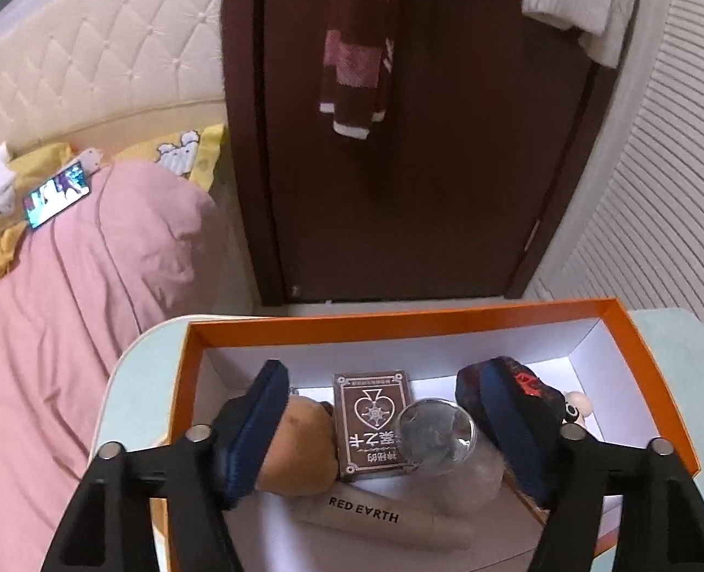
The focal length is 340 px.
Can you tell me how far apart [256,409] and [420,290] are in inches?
35.17

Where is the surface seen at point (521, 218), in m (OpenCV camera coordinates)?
(0.425, -0.171, 0.757)

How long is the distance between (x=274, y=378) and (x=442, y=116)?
617mm

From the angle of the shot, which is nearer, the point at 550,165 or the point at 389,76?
the point at 389,76

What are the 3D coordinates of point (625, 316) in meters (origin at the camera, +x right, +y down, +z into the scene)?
(0.158, 0.019, 0.147)

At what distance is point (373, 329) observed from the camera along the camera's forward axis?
0.152 metres

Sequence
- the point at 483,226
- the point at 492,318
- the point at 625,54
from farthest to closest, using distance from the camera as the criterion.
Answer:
the point at 483,226
the point at 625,54
the point at 492,318

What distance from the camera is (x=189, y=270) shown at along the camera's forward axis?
43.4 cm

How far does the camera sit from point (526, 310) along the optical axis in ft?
0.507

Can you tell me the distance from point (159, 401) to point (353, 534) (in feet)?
0.445

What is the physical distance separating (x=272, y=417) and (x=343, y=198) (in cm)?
65.6

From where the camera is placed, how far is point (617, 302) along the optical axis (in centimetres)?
15.3

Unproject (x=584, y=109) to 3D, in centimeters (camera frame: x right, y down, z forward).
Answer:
(49.0, -38.1, 51.5)

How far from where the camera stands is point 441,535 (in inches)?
4.69

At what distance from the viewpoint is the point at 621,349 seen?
0.149 metres

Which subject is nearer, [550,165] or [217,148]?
[217,148]

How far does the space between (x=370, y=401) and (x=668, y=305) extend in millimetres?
655

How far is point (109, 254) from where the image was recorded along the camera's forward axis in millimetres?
364

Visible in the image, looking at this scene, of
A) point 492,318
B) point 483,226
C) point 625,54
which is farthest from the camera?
point 483,226

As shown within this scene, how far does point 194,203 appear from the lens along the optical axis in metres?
0.475

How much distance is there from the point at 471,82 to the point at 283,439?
0.631 metres

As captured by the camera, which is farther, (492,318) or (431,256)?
(431,256)

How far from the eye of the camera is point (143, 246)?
1.269 ft
